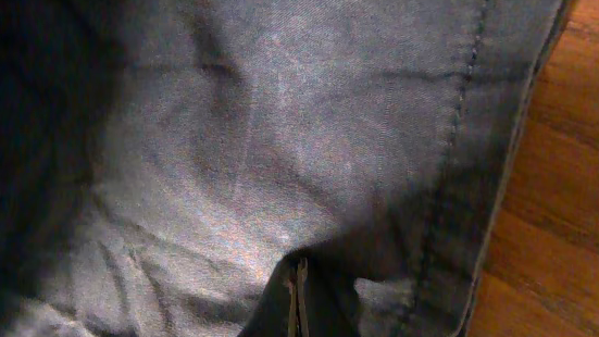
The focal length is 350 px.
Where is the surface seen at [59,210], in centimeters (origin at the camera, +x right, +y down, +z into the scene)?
(-10.0, 1.8, 14.6)

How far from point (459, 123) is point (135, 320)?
0.13m

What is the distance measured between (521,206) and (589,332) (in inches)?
1.04

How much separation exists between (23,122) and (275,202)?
0.422 ft

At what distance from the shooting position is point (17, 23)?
143 millimetres

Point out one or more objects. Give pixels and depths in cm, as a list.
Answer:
- hem [474,151]: 7.5 cm
- blue cloth [256,107]: 9.9 cm

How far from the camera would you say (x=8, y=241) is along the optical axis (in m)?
0.16

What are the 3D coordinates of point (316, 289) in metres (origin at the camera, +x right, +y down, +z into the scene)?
(0.004, 0.026, 0.077)

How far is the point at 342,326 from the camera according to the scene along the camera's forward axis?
0.06 metres

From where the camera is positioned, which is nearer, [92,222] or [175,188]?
[175,188]

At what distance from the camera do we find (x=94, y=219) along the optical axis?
13.7cm

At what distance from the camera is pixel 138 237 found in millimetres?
127

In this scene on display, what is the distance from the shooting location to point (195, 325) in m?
0.12

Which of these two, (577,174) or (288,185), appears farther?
(288,185)

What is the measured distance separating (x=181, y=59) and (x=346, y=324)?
0.296ft

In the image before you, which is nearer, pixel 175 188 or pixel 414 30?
pixel 414 30

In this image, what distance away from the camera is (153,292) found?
0.13 meters

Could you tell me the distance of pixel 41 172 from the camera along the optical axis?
0.487 feet
